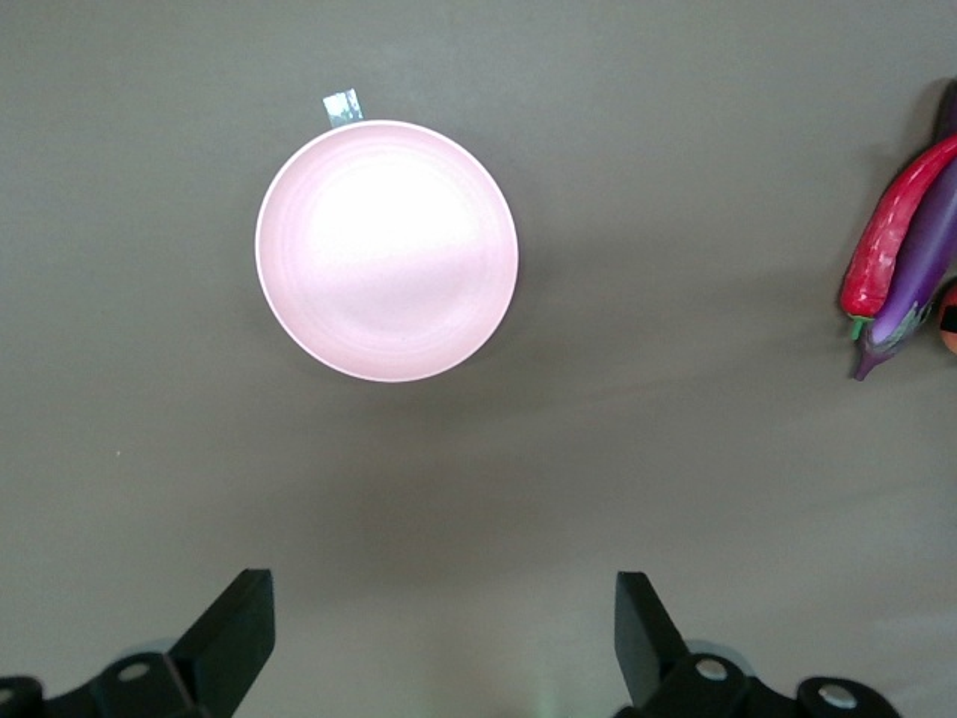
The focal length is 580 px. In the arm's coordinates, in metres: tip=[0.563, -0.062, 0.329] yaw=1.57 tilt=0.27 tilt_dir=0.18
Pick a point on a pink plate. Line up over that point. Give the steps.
Pink plate: at (386, 246)
Going straight down, the gripper lands at: (449, 302)
Gap right in the picture ≈ -0.047 m
Gap up in the picture ≈ 0.047 m
Picture right, in the arm's axes = (cos(yaw), sin(yaw)) = (cos(1.57), sin(1.57)) = (0.001, 1.000)
Picture up, in the arm's axes = (-sin(yaw), cos(yaw)) = (-1.000, 0.001)
Move = gap right · picture right + gap up · picture up = -0.047 · (0.001, 1.000) + 0.047 · (-1.000, 0.001) = (-0.047, -0.047) m
New position = tip + move = (0.563, -0.062) + (-0.047, -0.047) = (0.516, -0.109) m
Distance to move = √((-0.047)² + (-0.047)²) = 0.066 m
Lined up to begin with (within 0.02 m)? 0.066 ≥ 0.02, so no
